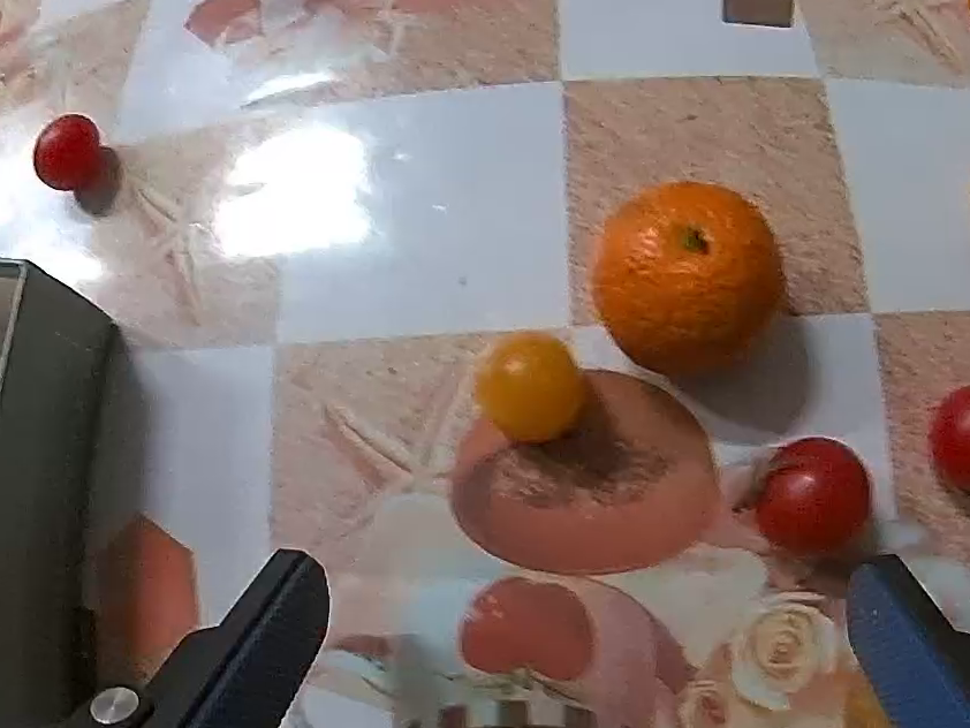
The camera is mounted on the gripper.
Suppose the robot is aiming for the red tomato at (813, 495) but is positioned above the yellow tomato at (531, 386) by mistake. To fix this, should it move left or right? right
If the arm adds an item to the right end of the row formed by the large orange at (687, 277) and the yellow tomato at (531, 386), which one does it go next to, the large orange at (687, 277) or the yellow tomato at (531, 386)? the large orange
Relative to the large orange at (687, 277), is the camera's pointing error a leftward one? yes
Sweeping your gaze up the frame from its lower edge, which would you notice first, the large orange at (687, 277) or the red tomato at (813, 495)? the red tomato
